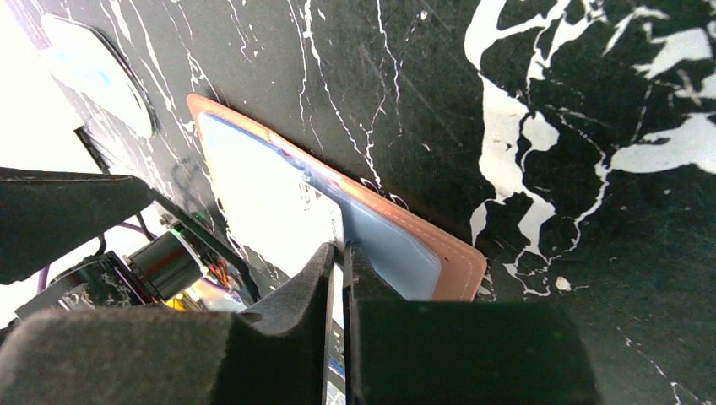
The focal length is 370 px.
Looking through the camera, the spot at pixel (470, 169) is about 9.6cm away.
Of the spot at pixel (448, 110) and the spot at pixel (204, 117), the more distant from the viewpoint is the spot at pixel (204, 117).
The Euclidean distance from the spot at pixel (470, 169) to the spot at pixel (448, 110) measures 1.7cm.
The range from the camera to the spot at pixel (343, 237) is 14.7cm.
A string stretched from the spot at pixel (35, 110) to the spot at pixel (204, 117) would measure 48.4cm.
